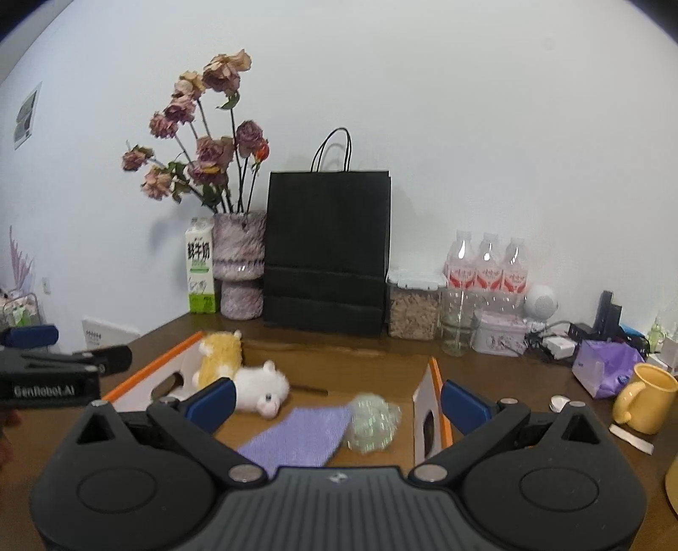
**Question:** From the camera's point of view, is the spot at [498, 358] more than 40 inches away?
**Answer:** No

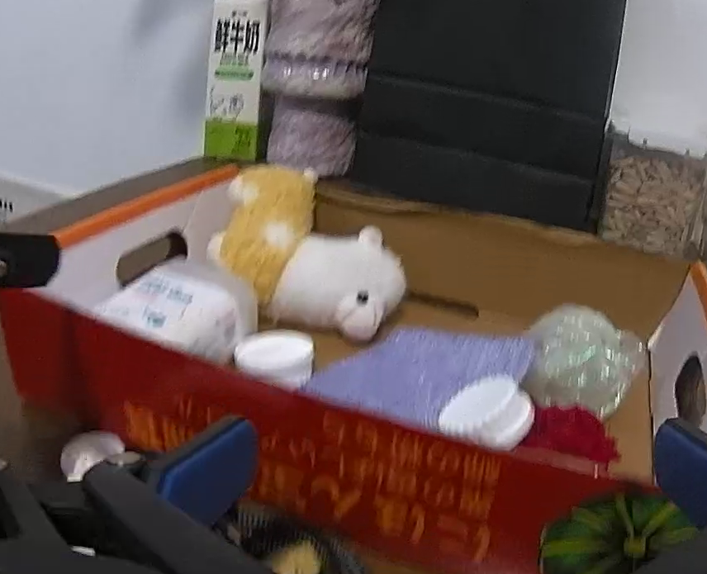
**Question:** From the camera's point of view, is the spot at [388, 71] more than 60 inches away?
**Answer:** No

